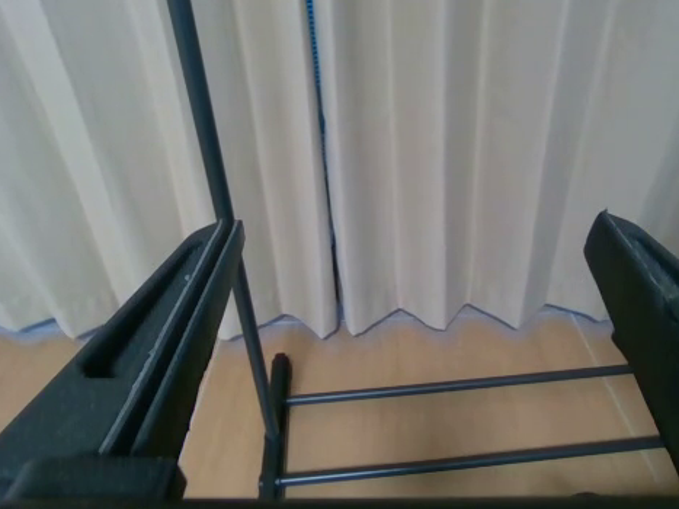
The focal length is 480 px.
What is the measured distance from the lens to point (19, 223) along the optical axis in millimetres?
976

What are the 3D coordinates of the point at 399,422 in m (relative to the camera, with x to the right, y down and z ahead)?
(0.113, 0.319, 0.889)

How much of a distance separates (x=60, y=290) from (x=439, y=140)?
871mm

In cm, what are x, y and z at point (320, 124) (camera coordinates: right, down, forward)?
(-3.2, -22.5, 81.7)

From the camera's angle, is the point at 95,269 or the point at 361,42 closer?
the point at 361,42

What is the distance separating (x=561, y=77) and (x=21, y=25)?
866 mm

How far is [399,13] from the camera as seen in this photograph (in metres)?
0.73

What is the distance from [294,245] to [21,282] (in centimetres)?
63.3

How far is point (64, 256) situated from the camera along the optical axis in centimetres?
104.3

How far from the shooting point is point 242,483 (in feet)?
2.70

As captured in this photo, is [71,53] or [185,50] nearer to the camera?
[185,50]

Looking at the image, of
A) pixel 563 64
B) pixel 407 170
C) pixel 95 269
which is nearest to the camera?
pixel 563 64

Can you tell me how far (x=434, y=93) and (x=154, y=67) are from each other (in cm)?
47.3

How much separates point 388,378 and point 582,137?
0.60 m

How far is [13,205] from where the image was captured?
0.95 metres

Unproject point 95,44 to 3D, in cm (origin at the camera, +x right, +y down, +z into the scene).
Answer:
(-38.7, -33.5, 77.7)

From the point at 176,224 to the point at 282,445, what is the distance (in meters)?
0.49

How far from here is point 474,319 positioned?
1.08 meters

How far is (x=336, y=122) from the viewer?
788 millimetres

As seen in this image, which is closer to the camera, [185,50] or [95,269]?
[185,50]

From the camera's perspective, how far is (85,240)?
1049 millimetres

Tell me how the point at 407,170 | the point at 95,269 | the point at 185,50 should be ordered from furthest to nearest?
the point at 95,269
the point at 407,170
the point at 185,50

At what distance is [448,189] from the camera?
85.6 centimetres
